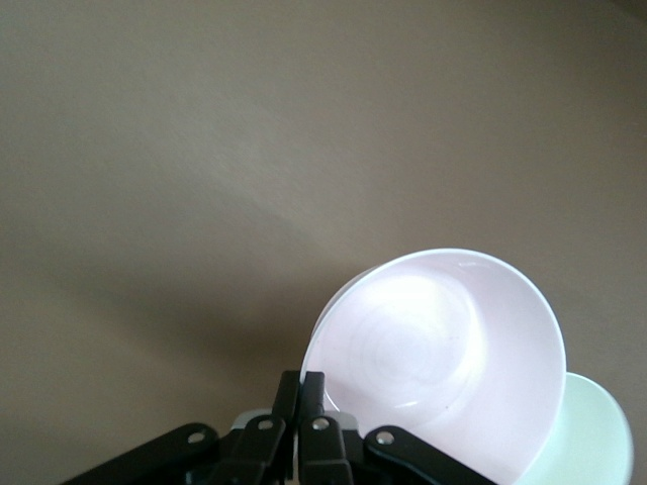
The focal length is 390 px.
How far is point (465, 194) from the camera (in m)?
0.28
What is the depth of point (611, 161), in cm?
29.6
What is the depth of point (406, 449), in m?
0.10
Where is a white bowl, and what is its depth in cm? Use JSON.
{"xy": [439, 344], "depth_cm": 19.6}
